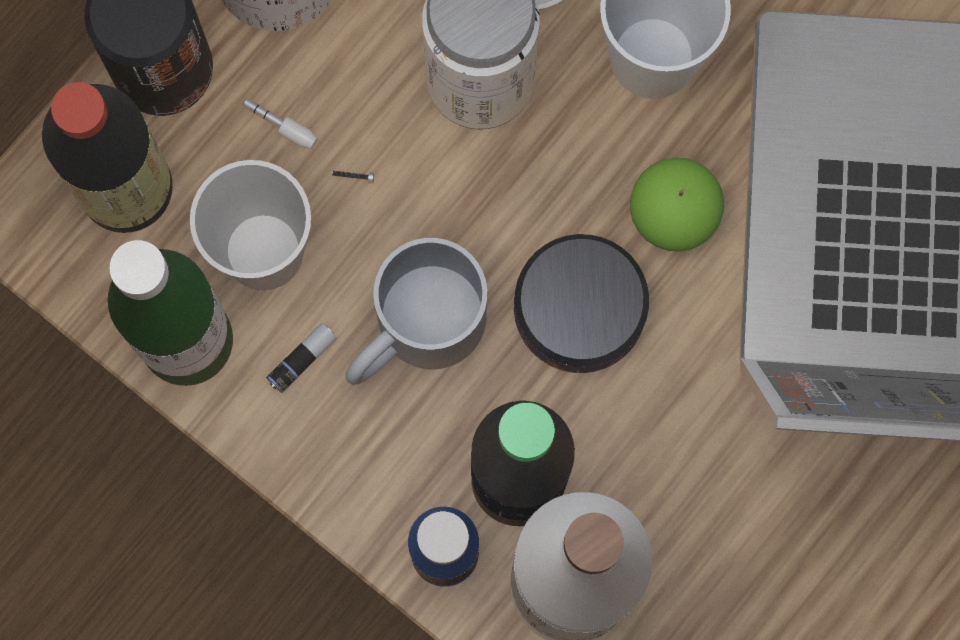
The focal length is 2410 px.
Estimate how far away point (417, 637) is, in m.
2.221
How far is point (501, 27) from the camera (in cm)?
142.8
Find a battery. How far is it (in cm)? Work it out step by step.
Location: (301, 358)
Edges: (272, 387), (329, 329)
Span in pixels = sqrt((329 - 272)**2 + (387 - 329)**2) = 81 px
True span ~ 5.1 cm
Distance = focal length * true span / span in pixels = 2410 * 5.1 / 81 = 151.7 cm
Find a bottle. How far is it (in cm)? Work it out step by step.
Location: (579, 567)
Edges: (512, 566), (651, 566)
Span in pixels = 651 - 512 = 139 px
True span ~ 7.7 cm
Distance = focal length * true span / span in pixels = 2410 * 7.7 / 139 = 133.5 cm
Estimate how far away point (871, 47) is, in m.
1.570
